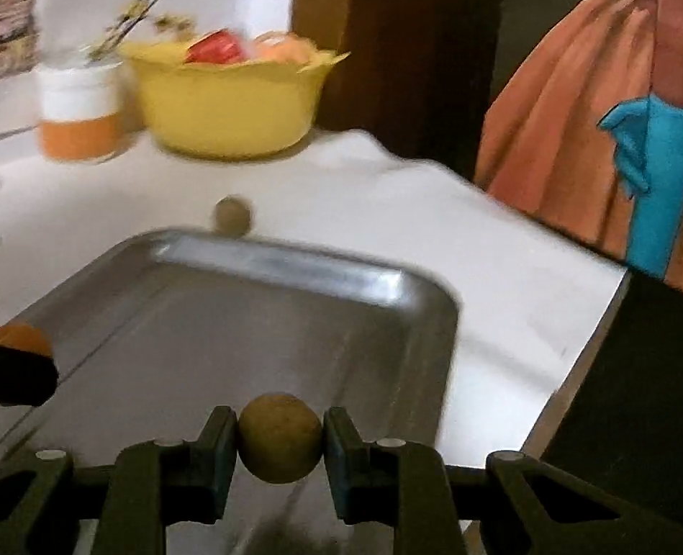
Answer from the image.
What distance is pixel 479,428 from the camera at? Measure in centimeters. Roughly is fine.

23 centimeters

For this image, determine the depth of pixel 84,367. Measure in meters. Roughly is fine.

0.23 meters

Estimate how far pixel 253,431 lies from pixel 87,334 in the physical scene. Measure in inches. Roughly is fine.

7 inches

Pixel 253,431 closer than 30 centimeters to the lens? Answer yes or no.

yes

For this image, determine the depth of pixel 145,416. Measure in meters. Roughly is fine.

0.21 meters

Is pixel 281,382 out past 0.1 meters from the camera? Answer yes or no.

yes

